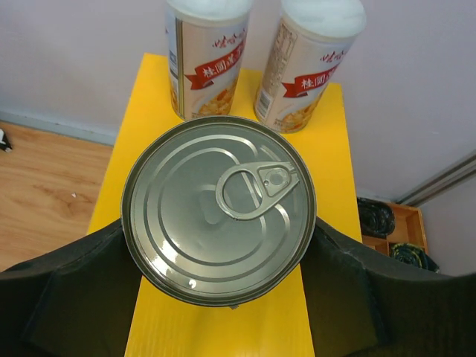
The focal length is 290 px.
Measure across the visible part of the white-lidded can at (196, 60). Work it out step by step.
Real span ~ 6.1 cm
Edge pixels: (168, 60), (241, 60)
Span in the image = 241 - 168 = 73 px
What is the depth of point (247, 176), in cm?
11.1
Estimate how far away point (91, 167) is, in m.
0.64
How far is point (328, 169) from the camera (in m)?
0.29
